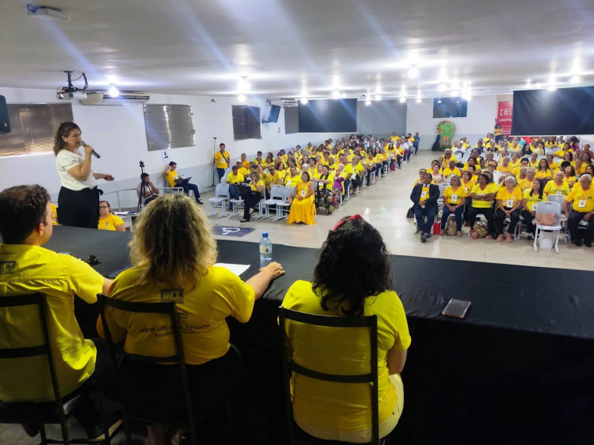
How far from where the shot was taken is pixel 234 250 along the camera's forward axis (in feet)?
9.34

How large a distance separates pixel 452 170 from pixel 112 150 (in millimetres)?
7599

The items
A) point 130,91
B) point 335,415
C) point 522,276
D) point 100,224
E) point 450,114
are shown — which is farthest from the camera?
point 450,114

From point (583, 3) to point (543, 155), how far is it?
1342cm

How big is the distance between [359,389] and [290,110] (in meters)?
17.1

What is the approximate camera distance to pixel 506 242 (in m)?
6.69

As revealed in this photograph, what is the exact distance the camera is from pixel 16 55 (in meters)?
3.69

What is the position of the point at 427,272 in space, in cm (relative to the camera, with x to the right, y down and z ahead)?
(78, 30, 241)

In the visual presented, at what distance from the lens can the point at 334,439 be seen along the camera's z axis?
1550mm

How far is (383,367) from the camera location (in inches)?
59.5

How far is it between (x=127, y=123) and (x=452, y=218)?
24.8ft

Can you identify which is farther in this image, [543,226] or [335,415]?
[543,226]

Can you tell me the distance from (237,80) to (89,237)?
173 inches

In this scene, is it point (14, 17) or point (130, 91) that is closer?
point (14, 17)

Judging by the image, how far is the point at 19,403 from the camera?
1721 millimetres

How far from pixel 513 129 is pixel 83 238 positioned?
7.22m

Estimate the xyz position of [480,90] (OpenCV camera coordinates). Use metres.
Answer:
(6.27, -4.50, 13.82)

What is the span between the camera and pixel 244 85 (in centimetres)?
721

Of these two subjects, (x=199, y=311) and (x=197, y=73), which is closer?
(x=199, y=311)

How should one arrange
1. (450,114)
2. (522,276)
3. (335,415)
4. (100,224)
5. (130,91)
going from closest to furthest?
(335,415)
(522,276)
(100,224)
(130,91)
(450,114)

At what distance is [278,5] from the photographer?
2.24m

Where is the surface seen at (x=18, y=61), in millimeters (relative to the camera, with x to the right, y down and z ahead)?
(-2801, -1623, 4062)

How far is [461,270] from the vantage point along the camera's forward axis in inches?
95.5
